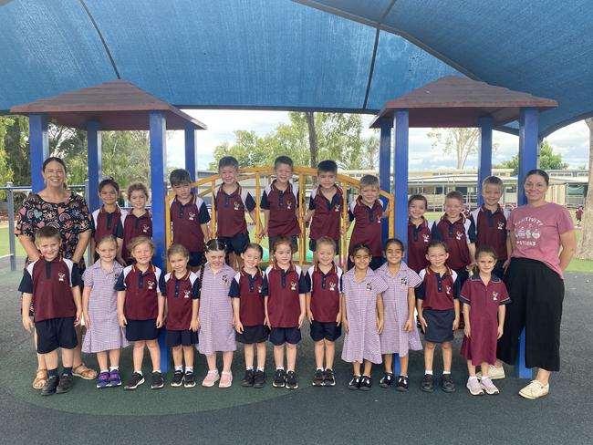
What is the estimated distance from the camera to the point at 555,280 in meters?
3.36

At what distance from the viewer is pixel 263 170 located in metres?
4.27

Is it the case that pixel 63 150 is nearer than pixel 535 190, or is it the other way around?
pixel 535 190

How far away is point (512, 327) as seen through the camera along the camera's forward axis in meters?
3.57

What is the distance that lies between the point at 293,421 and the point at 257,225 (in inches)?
71.1

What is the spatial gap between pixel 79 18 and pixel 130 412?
3.99m

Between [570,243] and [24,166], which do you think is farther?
[24,166]

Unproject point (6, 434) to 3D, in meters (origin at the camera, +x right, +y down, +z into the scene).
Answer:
(-1.91, 1.40, 2.82)

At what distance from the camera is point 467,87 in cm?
384

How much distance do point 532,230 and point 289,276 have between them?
6.50ft

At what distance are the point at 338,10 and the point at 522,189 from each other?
2508mm

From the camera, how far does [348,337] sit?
349cm

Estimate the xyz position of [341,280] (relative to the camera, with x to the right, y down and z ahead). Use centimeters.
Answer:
(37, 48, 355)

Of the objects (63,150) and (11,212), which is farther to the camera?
(63,150)

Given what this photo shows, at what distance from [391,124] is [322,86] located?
1090 millimetres

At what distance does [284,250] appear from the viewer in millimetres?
3516

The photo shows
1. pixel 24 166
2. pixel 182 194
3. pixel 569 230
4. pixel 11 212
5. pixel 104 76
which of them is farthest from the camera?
pixel 24 166

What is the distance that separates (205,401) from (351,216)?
2.04m

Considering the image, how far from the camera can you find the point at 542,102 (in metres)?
3.62

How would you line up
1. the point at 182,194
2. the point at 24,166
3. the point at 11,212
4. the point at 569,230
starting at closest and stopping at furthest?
the point at 569,230
the point at 182,194
the point at 11,212
the point at 24,166

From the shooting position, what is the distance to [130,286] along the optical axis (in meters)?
3.50

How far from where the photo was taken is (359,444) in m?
2.69

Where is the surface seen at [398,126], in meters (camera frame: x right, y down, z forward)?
(0.90, -0.85, 3.78)
